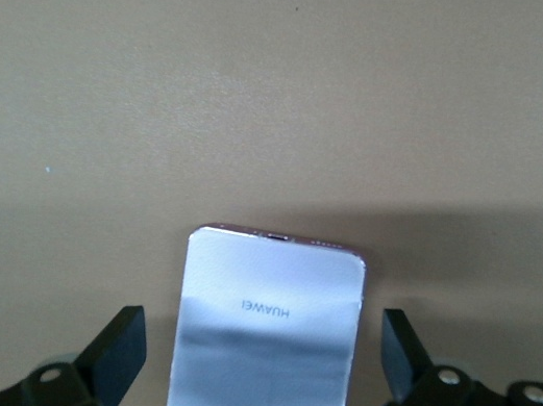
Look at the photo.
From where this photo was taken, how far away is the phone at (x=267, y=322)? Use cm. Number only.
16.4
